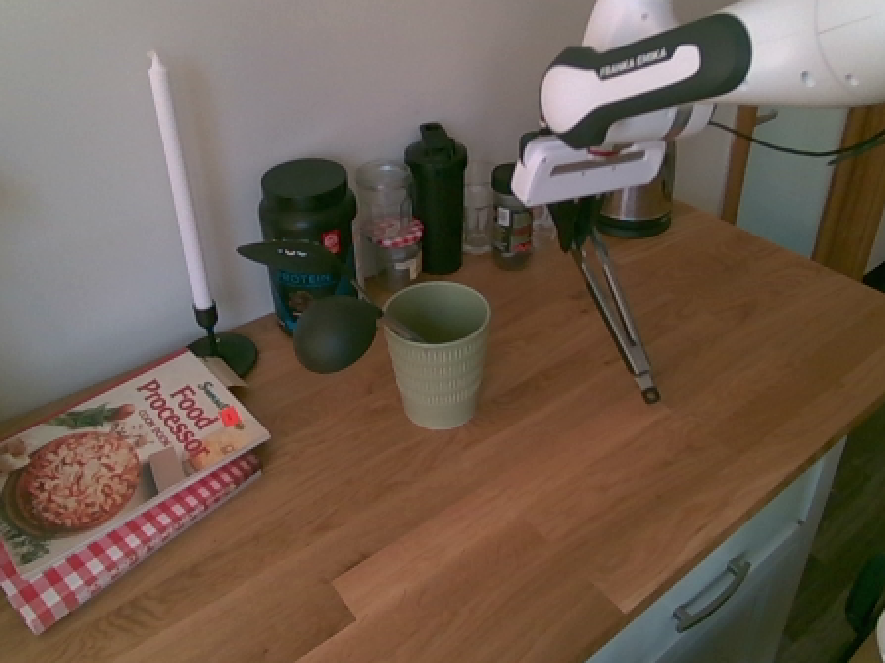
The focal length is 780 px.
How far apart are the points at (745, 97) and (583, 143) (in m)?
0.178
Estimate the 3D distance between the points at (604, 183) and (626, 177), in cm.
3.2
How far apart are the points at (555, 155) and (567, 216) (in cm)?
11.6
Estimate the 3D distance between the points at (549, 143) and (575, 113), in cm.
16.1
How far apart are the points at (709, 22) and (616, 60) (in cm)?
10.0
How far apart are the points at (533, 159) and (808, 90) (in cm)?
36.0
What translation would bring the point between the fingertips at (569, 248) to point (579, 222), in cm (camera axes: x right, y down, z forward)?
0.8, -3.3, -2.7
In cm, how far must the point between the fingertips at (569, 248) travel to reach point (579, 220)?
5.5
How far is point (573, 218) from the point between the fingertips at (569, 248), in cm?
6.2
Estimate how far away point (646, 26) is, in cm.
78.8
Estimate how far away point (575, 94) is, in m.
0.728
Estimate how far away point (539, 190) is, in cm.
91.3
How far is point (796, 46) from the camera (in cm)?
55.5
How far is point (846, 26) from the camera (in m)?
0.511
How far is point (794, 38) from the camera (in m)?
0.555
